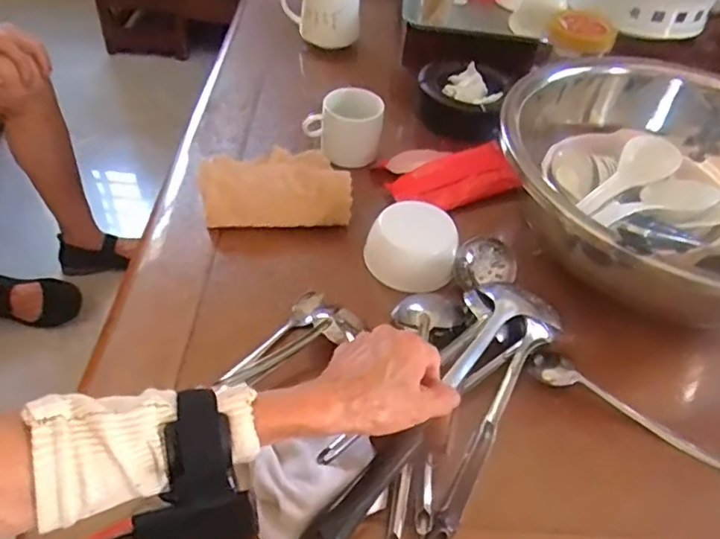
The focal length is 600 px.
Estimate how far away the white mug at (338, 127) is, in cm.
70.0
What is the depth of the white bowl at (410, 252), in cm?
58.9
